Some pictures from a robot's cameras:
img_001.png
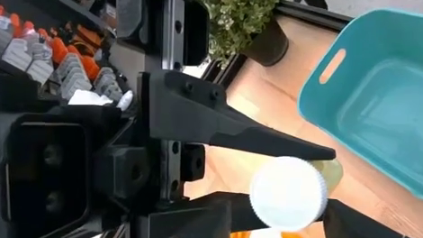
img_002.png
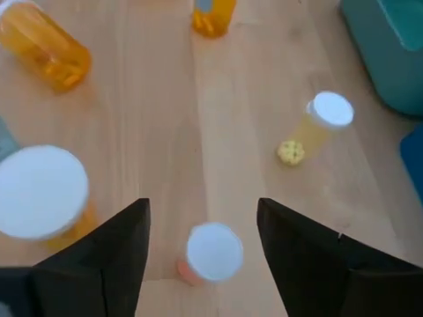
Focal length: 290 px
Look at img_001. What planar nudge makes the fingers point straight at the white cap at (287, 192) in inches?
right: 0.1, up: 0.4

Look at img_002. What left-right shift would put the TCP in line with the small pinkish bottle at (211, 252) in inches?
right: 0.2

